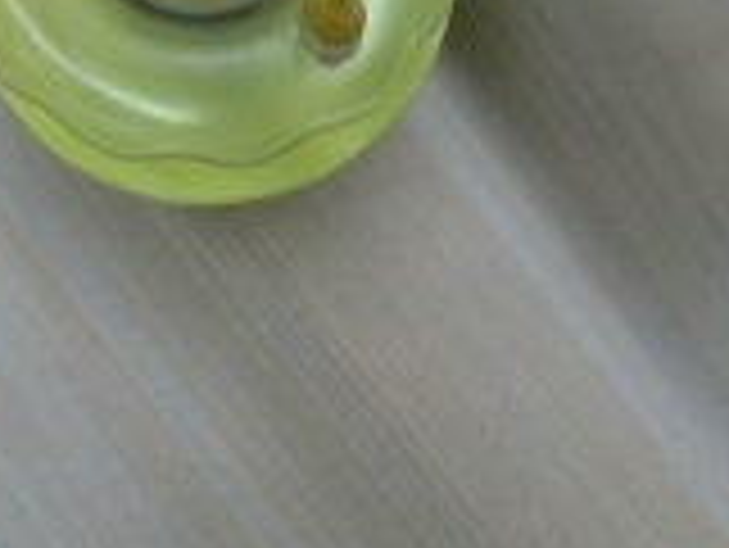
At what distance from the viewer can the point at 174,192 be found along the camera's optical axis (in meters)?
0.164

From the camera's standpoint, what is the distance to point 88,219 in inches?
8.02

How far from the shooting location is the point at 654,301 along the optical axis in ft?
0.719

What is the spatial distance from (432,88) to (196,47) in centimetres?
7.1

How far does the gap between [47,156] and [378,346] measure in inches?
3.19

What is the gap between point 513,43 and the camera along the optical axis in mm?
218

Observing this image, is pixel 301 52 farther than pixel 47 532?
No

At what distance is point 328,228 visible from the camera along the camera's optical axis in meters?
0.211

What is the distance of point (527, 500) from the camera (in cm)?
21.3

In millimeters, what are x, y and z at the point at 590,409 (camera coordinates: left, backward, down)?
(-47, -216, 29)

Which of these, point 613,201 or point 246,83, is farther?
point 613,201

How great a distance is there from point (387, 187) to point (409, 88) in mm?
48

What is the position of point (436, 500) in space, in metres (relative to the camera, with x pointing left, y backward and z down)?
(-0.015, -0.210, 0.048)

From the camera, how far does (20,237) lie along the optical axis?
0.662 feet

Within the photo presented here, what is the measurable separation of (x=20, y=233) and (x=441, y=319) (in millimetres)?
91

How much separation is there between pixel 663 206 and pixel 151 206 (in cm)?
10.9

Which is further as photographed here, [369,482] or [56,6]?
[369,482]

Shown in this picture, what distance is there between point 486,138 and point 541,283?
3.3cm

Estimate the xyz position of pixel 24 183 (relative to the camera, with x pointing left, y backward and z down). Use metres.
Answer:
(0.072, -0.202, -0.019)

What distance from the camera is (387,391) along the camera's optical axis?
210mm

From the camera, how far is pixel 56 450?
20.0 cm
